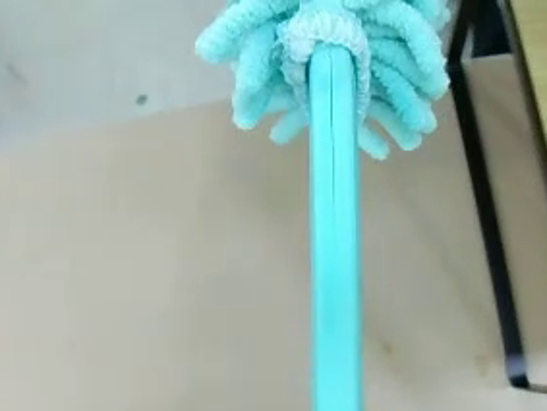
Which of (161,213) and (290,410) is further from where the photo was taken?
(161,213)

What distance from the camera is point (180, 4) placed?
1.507 m

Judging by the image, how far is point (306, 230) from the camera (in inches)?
16.69

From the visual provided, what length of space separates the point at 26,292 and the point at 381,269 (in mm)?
231

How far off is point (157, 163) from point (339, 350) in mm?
334

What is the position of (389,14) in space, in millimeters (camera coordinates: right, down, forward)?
(25, -42, 150)

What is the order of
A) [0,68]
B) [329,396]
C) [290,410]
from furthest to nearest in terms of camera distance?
[0,68]
[290,410]
[329,396]

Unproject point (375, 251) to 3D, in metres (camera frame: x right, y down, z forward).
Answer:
(0.061, 0.027, 0.417)

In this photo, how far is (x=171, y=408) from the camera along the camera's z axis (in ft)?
1.355

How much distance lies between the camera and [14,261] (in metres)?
0.449

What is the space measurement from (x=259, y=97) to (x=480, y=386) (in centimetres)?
29.2

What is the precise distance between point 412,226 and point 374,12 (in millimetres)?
280

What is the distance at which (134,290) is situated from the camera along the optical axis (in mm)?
433

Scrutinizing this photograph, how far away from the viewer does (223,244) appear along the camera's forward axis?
431mm

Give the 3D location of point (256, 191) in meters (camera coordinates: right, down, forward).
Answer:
(-0.011, -0.009, 0.435)

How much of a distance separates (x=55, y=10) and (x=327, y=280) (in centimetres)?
158.6

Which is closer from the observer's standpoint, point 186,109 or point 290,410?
point 290,410

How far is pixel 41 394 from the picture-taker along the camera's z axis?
0.427 metres

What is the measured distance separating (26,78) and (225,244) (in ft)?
4.116

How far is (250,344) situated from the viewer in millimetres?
415

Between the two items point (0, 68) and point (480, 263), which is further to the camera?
point (0, 68)

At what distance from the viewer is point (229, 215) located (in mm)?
435

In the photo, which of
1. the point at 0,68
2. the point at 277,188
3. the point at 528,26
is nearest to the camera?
the point at 528,26
